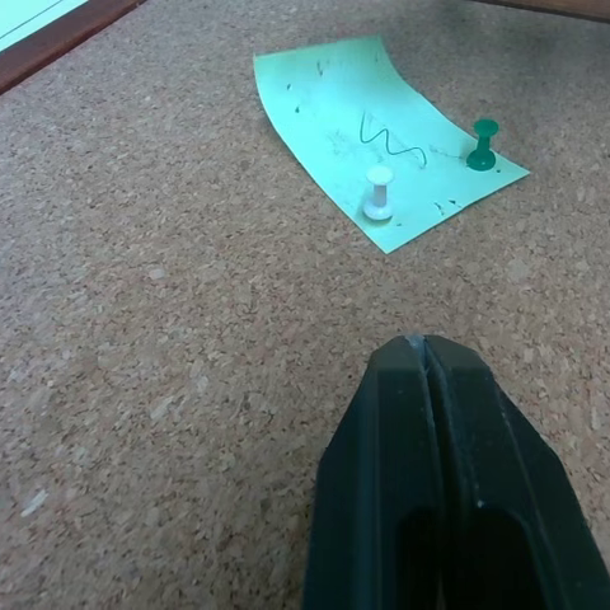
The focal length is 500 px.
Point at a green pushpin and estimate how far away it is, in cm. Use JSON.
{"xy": [482, 145], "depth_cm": 14.0}
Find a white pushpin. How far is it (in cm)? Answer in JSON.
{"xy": [380, 195], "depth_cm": 12.6}
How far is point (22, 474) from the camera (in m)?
0.092
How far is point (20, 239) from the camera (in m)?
0.127
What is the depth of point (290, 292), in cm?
11.7
